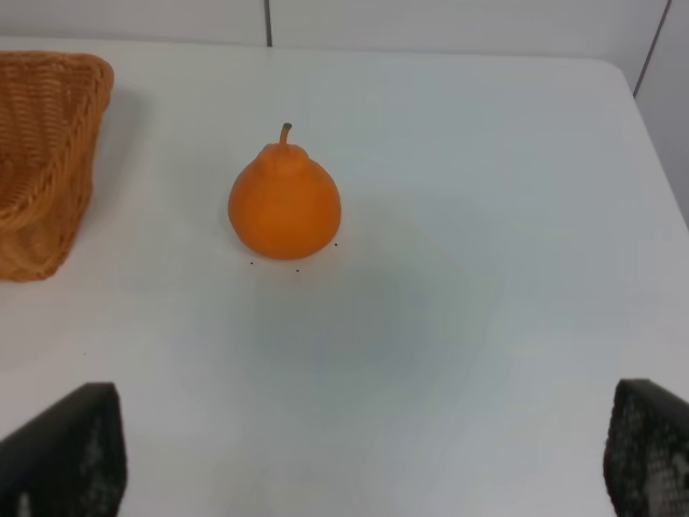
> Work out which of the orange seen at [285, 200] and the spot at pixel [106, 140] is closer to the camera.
The orange seen at [285, 200], by the look of it.
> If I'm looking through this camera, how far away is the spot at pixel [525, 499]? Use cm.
About 38.2cm from the camera.
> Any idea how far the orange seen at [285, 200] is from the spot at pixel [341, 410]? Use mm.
Roughly 149mm in a straight line.
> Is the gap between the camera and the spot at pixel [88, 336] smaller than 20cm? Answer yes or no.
no
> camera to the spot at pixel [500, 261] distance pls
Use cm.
Estimated at 50.1cm.
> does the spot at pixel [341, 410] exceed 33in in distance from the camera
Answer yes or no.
no
